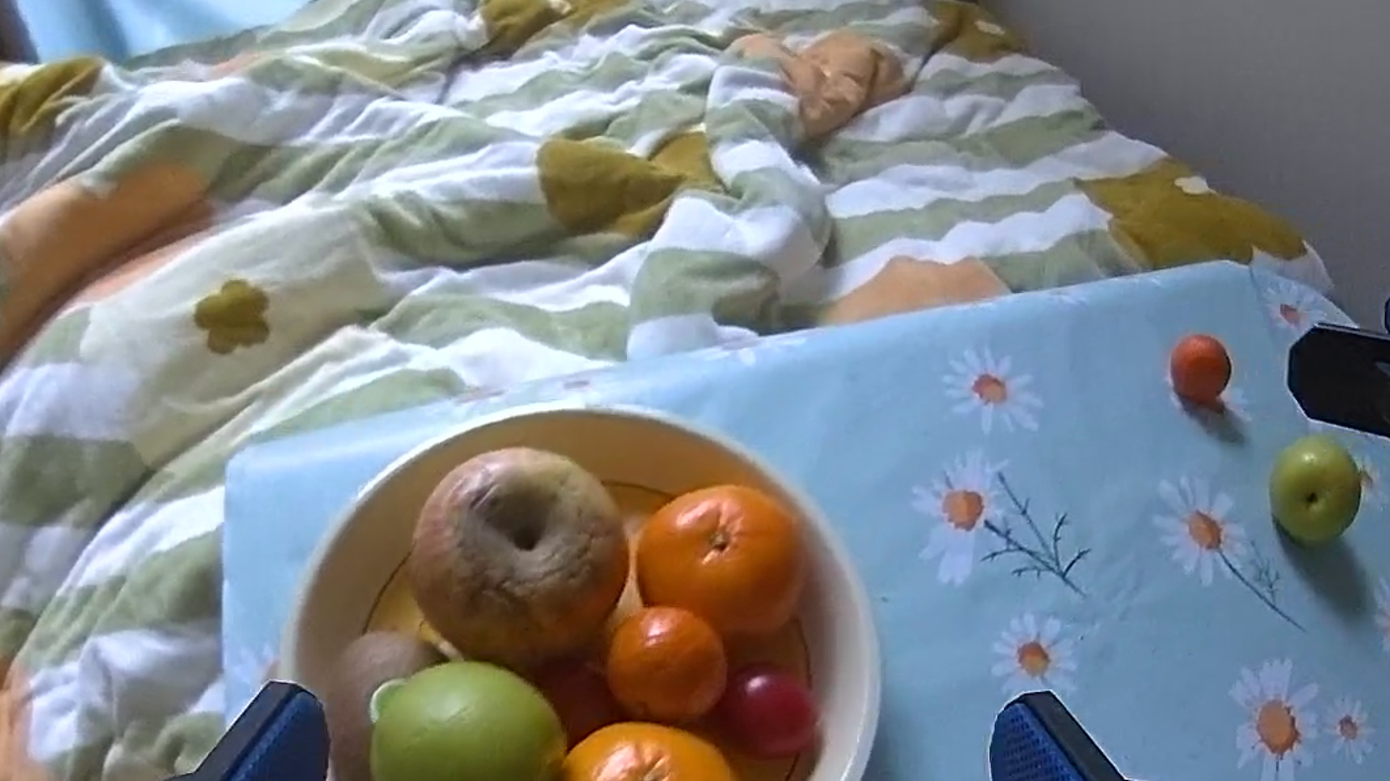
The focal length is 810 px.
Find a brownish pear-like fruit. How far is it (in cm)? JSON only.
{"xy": [520, 557], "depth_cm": 24.0}
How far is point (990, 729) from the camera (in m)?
0.273
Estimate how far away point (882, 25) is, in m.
0.965
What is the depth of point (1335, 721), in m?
0.264
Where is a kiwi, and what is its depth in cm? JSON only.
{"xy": [381, 658], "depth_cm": 24.1}
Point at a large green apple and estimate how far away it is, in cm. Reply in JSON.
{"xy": [469, 741], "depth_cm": 18.9}
